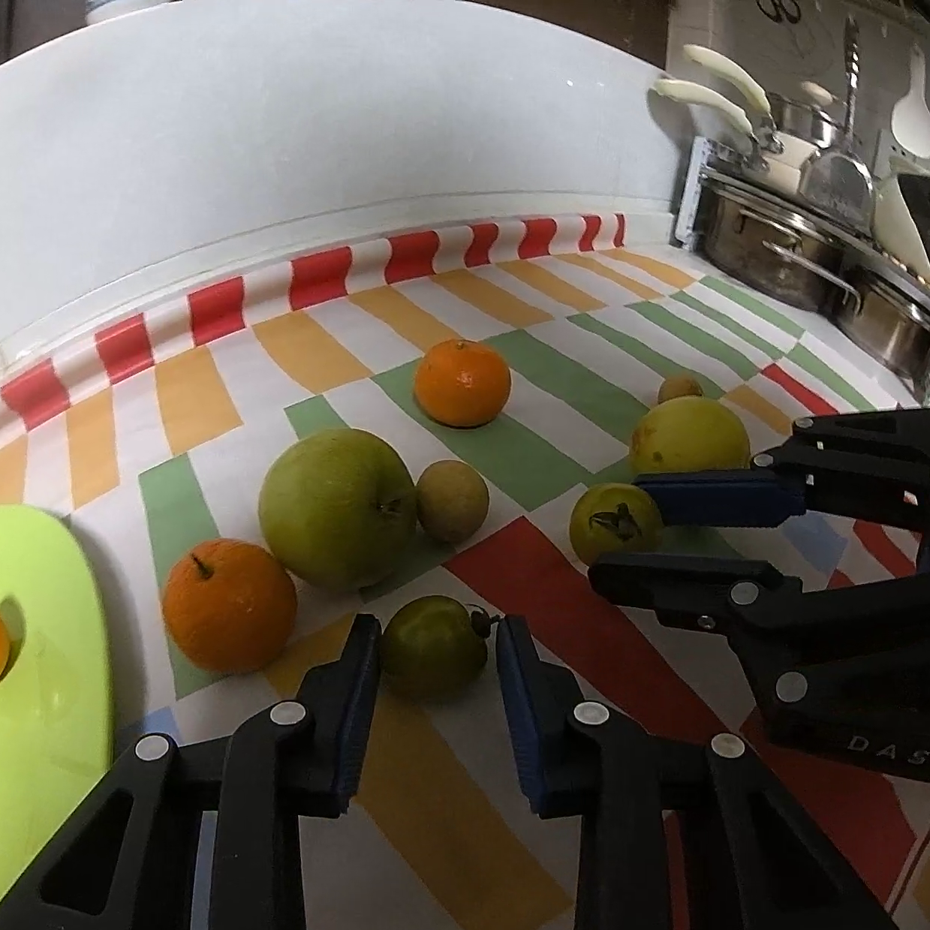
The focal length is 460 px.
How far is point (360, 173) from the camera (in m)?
0.26
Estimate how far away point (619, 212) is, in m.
0.41
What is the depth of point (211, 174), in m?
0.20
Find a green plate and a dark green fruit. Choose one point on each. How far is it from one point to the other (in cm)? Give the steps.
Green plate: pixel (54, 601), depth ≈ 12.1 cm
Dark green fruit: pixel (434, 646), depth ≈ 10.9 cm
Offset in the image plane ≈ 13.8 cm
Depth offset = 12.1 - 10.9 = 1.2 cm
Total distance = √(offset in the image plane² + depth offset²) = √(13.8² + 1.2²) = 13.9 cm
